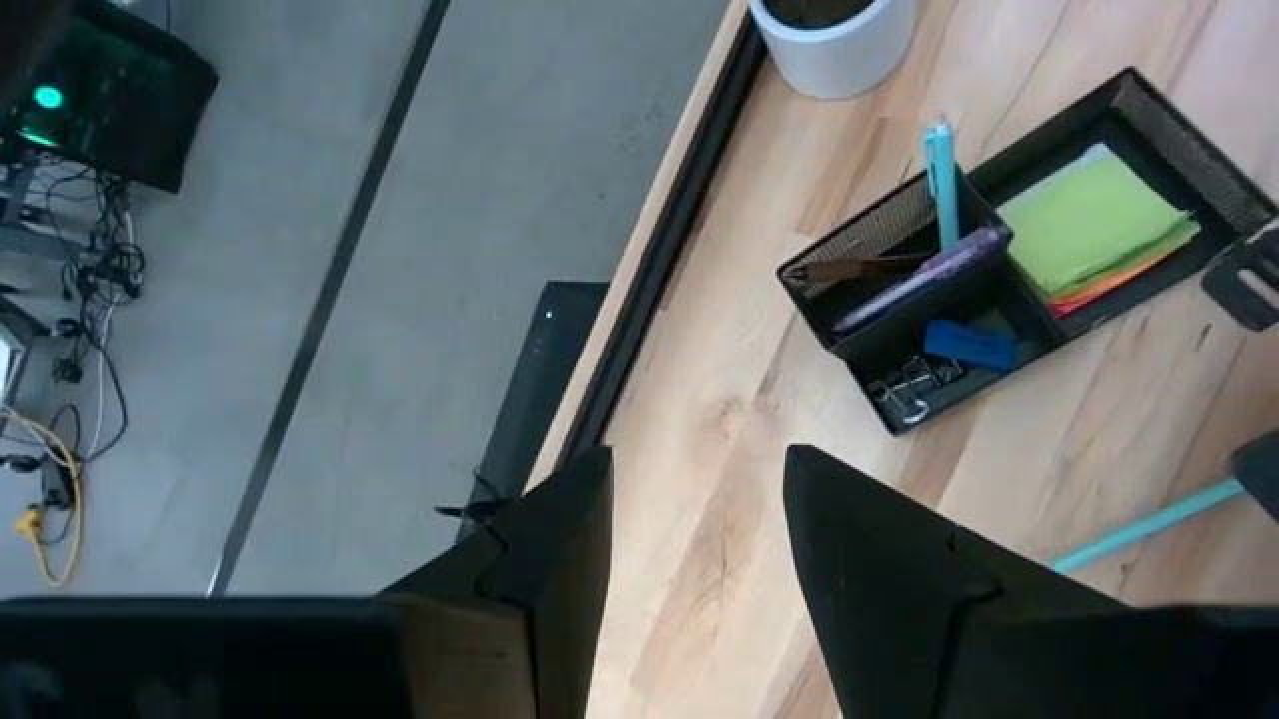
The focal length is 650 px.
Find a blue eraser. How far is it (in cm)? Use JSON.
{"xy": [976, 344], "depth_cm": 37.8}
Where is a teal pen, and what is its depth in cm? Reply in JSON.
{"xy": [940, 180], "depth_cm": 31.8}
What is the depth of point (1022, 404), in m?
0.38
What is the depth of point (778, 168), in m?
0.46
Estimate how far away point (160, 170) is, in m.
2.21
